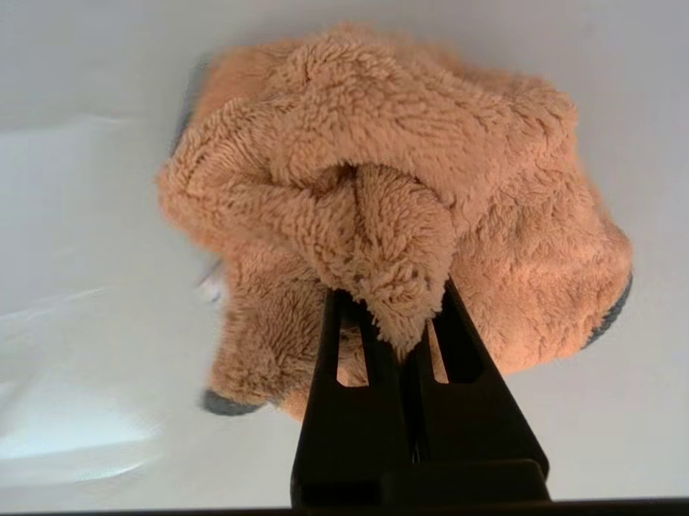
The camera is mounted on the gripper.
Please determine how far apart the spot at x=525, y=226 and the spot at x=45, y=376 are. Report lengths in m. 0.206 m.
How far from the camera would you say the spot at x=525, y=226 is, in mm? 135 mm.
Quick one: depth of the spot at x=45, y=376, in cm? 20.3 cm.
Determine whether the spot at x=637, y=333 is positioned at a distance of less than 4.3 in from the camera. No.
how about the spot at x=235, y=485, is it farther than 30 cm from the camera No.
